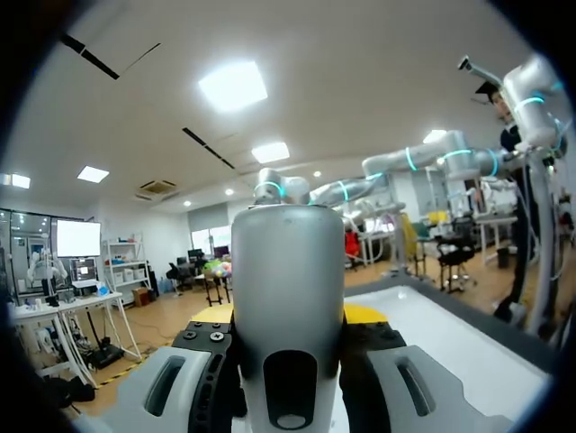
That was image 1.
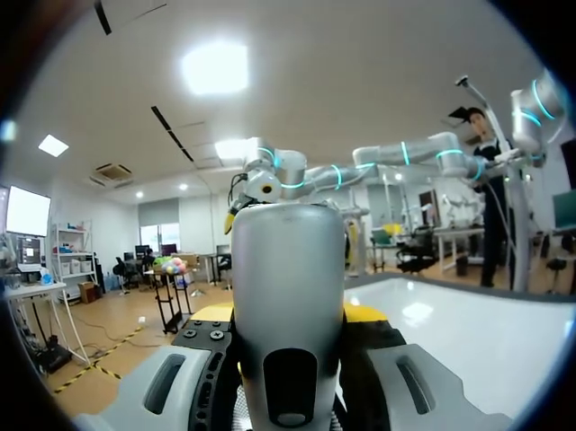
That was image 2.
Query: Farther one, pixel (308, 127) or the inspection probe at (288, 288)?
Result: pixel (308, 127)
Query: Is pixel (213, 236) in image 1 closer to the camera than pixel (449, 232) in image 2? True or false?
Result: False.
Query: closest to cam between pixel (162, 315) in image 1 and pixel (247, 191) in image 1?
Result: pixel (162, 315) in image 1
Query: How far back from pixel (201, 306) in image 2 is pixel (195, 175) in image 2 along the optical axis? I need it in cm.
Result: 107
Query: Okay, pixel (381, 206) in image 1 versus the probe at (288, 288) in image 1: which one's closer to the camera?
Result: probe at (288, 288) in image 1
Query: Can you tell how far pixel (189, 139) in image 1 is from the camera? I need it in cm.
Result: 225
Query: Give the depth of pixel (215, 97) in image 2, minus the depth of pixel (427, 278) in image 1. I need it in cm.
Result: -38
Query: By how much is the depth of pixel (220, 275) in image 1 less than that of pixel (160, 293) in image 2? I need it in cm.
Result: 85
